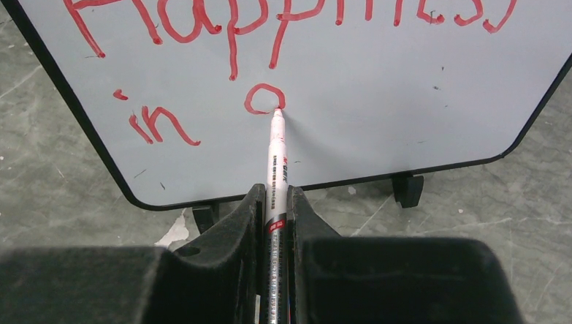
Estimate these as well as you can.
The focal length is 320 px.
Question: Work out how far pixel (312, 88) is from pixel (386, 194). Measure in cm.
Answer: Approximately 13.0 centimetres.

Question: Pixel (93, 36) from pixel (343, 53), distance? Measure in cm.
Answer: Somewhere around 12.4 centimetres.

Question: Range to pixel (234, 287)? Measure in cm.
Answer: Maybe 7.2 centimetres.

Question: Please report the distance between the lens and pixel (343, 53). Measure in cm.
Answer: 17.3 centimetres.

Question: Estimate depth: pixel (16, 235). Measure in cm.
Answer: The camera is 24.7 centimetres from pixel (16, 235).

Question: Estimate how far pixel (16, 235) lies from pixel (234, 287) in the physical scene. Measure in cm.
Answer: Roughly 26.5 centimetres in a straight line.

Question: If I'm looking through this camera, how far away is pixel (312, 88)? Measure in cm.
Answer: Roughly 18.6 centimetres.

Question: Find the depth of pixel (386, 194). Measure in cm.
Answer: Roughly 26.9 centimetres from the viewpoint.

